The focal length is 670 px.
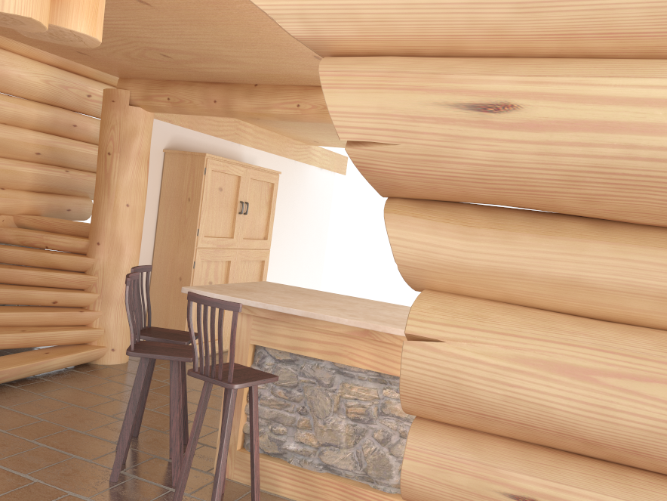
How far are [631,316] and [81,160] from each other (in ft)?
24.2

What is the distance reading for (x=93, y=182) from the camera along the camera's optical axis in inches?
332

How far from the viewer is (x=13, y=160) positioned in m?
7.39

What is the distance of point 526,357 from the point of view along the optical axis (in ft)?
7.03

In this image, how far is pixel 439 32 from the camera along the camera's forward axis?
2.35 metres

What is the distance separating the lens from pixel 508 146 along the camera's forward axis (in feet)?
7.03

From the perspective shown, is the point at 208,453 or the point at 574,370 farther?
the point at 208,453

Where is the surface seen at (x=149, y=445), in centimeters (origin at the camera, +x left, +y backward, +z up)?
(137, -495, -145)

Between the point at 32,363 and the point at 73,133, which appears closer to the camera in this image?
the point at 32,363

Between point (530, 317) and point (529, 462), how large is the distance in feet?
1.55

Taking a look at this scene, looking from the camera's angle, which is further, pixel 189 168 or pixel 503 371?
pixel 189 168

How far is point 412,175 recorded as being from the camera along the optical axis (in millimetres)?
2322

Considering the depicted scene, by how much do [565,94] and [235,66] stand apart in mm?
4132

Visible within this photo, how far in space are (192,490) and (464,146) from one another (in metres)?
3.10

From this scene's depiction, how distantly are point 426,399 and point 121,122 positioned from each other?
223 inches

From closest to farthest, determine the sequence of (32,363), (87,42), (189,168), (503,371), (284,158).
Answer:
(503,371), (87,42), (32,363), (189,168), (284,158)

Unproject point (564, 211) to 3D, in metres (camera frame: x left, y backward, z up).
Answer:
(-0.77, -2.24, 0.13)

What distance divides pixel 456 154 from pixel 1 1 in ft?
7.43

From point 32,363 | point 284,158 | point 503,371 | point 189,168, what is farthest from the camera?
point 284,158

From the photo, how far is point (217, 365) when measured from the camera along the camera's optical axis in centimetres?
413

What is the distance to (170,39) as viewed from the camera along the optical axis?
16.7 feet

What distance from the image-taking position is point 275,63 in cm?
544

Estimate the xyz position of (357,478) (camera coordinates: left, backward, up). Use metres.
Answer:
(-0.15, -4.23, -1.45)
